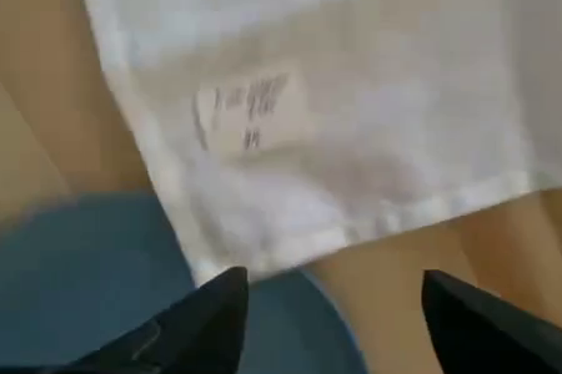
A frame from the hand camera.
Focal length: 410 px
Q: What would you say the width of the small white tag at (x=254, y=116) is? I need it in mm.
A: 38 millimetres.
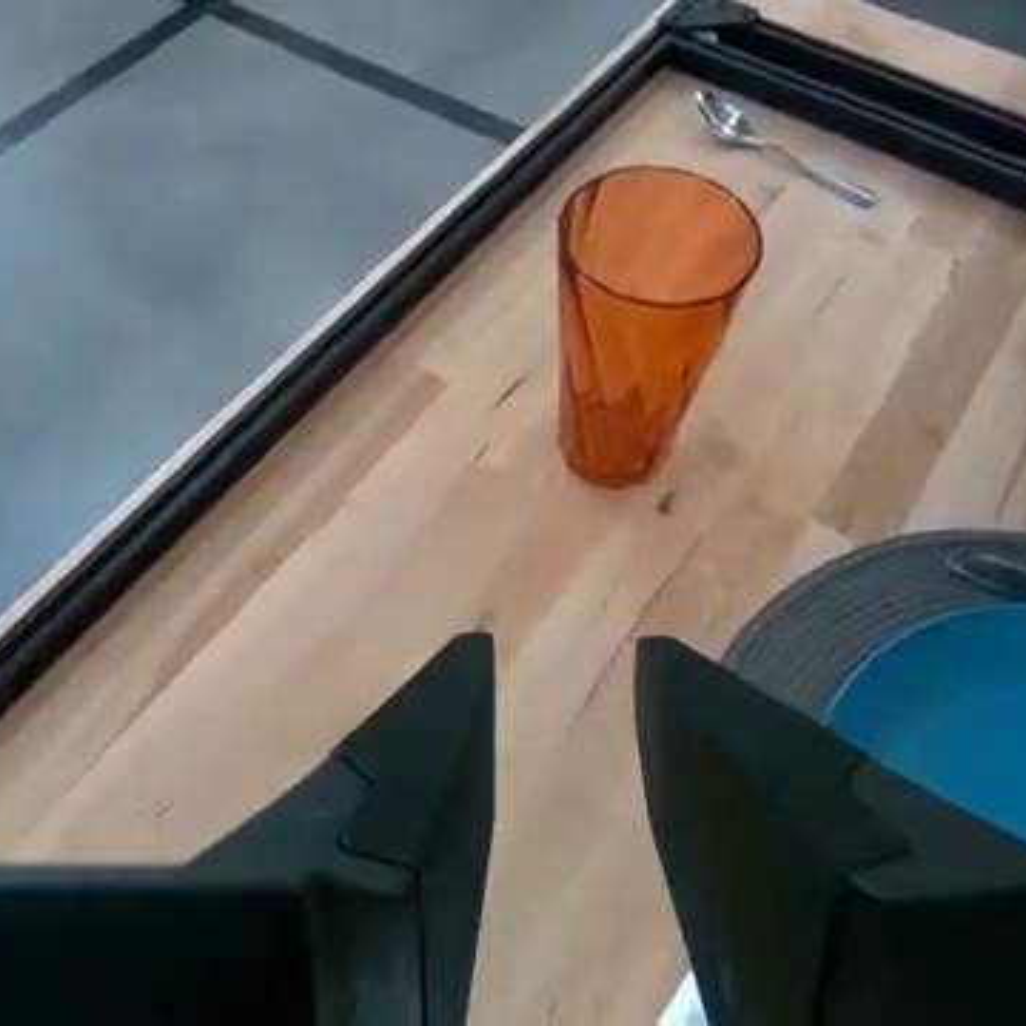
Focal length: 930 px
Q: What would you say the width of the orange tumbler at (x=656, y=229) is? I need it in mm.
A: 75 millimetres.
